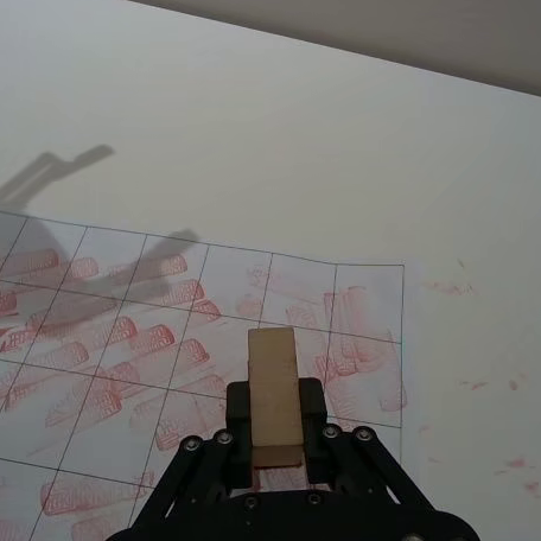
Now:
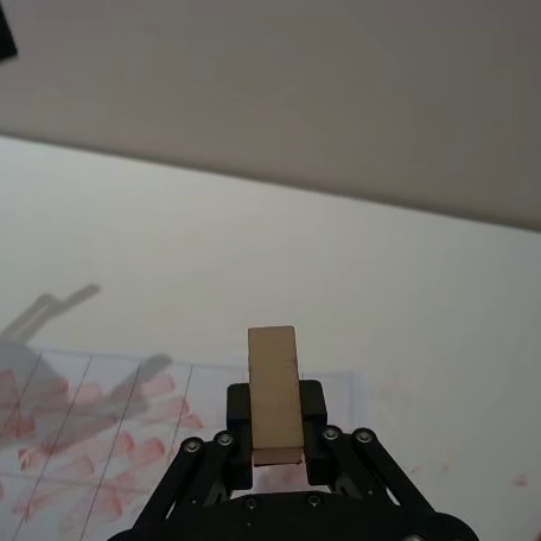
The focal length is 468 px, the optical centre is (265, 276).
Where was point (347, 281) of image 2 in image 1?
[399, 160]
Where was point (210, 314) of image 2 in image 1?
[232, 187]
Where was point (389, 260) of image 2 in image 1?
[452, 139]
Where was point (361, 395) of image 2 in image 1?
[413, 291]
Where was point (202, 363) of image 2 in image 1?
[221, 243]
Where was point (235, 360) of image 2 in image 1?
[262, 241]
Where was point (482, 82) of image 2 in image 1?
out of view
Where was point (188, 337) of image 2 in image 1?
[204, 212]
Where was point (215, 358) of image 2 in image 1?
[237, 238]
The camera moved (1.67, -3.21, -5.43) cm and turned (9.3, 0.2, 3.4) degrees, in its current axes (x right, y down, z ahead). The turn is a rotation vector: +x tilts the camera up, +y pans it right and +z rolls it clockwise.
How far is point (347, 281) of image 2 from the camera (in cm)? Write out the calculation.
In image 1: (399, 160)
Lens distortion: small
Corrected for the turn = (399, 160) rotated by (-9.3, -0.2, -3.4) degrees = (389, 231)
Parallax in y = 231 - 281 = -50 px
Pixels from centre = 231 - 276 = -45 px
Depth = (focal length * move down - pixels from centre * move ahead) / parallax = (468 * (-3.21) - (-45) * (-5.43)) / (-50) = (-1502.28 - 244.35) / (-50) = -1746.63 / (-50) = 34.9 cm
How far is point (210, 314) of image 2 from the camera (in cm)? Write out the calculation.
In image 1: (232, 187)
Lens distortion: small
Corrected for the turn = (232, 187) rotated by (-9.3, -0.2, -3.4) degrees = (228, 266)
Parallax in y = 266 - 314 = -48 px
Pixels from centre = 266 - 276 = -10 px
Depth = (focal length * move down - pixels from centre * move ahead) / parallax = (468 * (-3.21) - (-10) * (-5.43)) / (-48) = (-1502.28 - 54.3) / (-48) = -1556.58 / (-48) = 32.4 cm
